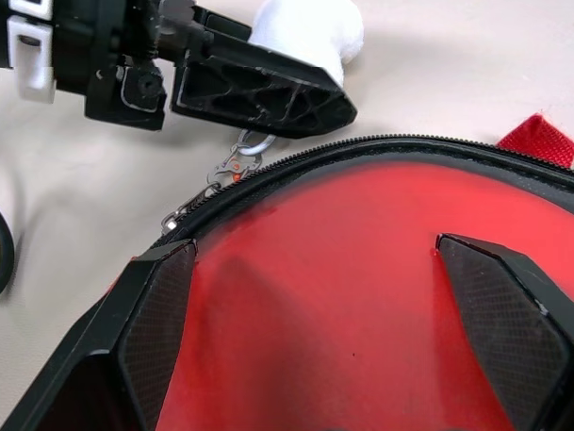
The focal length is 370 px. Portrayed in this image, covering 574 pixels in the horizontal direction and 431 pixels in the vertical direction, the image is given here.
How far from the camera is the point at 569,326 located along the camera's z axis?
0.062 meters

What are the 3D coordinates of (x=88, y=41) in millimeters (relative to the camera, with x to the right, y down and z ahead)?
(-64, -56, 118)

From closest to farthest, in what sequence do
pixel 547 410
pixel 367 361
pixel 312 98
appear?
pixel 547 410 → pixel 367 361 → pixel 312 98

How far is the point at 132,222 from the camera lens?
6.18 inches

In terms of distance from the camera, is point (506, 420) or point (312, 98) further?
point (312, 98)

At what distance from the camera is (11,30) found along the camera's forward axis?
0.112 m

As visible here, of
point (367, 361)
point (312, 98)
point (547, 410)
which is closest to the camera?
point (547, 410)

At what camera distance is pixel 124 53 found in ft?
0.415

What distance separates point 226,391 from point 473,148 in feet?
0.355

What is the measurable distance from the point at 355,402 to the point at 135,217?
11.5cm

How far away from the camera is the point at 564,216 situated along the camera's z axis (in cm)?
11.4

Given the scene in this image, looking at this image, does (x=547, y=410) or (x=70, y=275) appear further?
(x=70, y=275)

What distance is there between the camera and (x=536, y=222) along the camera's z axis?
11.4cm

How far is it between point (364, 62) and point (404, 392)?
0.159 m

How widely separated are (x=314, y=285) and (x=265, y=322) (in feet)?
0.057

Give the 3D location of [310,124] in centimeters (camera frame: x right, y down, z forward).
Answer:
(1.0, -3.8, 15.4)

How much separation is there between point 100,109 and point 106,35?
28 mm

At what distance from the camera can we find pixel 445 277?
0.342ft

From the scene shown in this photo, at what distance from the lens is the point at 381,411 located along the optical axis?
90mm

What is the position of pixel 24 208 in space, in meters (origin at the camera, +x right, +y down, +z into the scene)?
(-0.122, -0.003, 0.169)

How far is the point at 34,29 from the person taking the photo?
0.367ft

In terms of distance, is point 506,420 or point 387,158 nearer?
point 506,420

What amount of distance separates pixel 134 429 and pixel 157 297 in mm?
24
